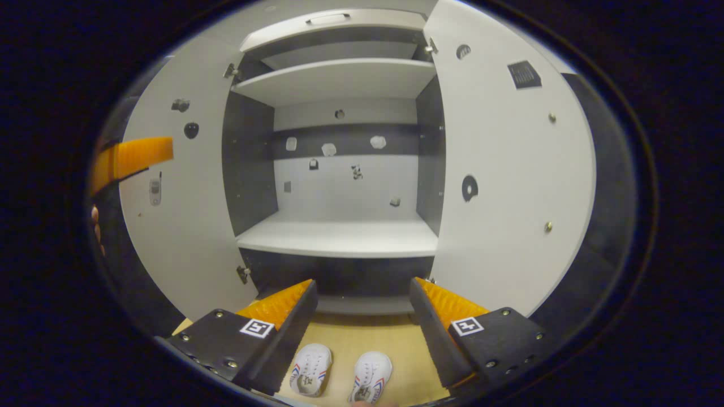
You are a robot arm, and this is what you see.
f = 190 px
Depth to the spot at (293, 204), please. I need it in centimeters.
Approximately 61.1 centimeters.
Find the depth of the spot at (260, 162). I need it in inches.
The depth is 18.9 inches.
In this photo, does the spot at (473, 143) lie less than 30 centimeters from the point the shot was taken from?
Yes.
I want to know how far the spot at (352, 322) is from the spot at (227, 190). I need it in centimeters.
They're about 57.0 centimeters apart.
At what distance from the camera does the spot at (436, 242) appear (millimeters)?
370 millimeters, roughly.
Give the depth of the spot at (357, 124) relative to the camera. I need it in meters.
Roughly 0.538 meters from the viewpoint.
